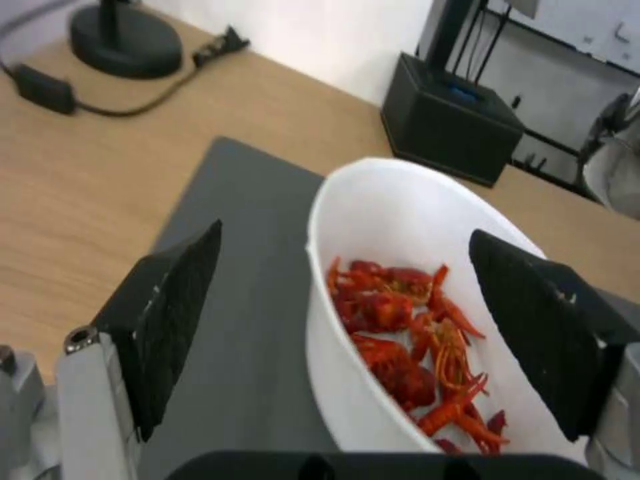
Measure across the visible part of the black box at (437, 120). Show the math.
Real size ~ 22.8 cm
Opposite edges: (385, 98), (512, 152)
Apparent size = sqrt((512 - 385)**2 + (152 - 98)**2) = 138 px
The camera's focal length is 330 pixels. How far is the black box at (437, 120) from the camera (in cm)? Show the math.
Distance = focal length * real size / apparent size = 330 * 22.8 / 138 = 54.5 cm
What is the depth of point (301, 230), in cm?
37.5
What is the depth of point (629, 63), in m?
2.352
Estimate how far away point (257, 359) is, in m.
0.270
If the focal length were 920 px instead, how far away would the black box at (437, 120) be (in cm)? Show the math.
Distance = focal length * real size / apparent size = 920 * 22.8 / 138 = 152.0 cm
